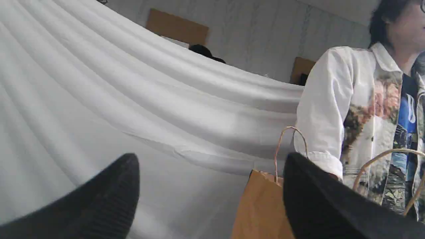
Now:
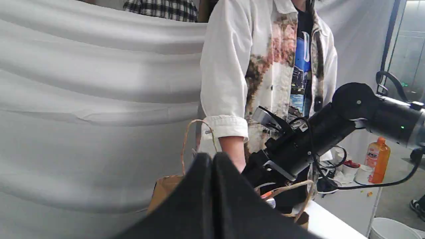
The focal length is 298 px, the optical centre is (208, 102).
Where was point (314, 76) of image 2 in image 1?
[420, 139]
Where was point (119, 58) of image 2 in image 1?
[220, 105]
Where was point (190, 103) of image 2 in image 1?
[275, 160]
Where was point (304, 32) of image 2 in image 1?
[408, 95]
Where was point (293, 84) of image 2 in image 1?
[395, 142]
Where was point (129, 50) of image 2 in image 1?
[229, 100]
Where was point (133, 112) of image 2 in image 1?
[222, 157]
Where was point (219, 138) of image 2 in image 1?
hidden
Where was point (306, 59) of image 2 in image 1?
[411, 121]
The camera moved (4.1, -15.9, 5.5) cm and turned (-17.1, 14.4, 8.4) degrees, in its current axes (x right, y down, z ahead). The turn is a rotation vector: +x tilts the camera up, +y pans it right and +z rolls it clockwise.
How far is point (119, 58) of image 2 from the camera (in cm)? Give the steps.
Match in image 1: (220, 105)
Lens distortion: small
With the camera's turn undone = (220, 105) rotated by (17.1, -14.4, -8.4) degrees = (136, 16)
Disparity in y = 16 − 58 = -42 px
Pixels from centre = 16 − 102 = -86 px
Depth = (focal length × move down − pixels from centre × move ahead) / disparity = (298 × (-15.9) − (-86) × 5.5) / (-42) = (-4738.2 − (-473)) / (-42) = -4265.2 / (-42) = 101.6 cm
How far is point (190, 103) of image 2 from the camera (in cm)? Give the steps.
Match in image 1: (275, 160)
Lens distortion: small
With the camera's turn undone = (275, 160) rotated by (17.1, -14.4, -8.4) degrees = (199, 65)
Disparity in y = 65 − 103 = -38 px
Pixels from centre = 65 − 102 = -37 px
Depth = (focal length × move down − pixels from centre × move ahead) / disparity = (298 × (-15.9) − (-37) × 5.5) / (-38) = (-4738.2 − (-203.5)) / (-38) = -4534.7 / (-38) = 119.3 cm
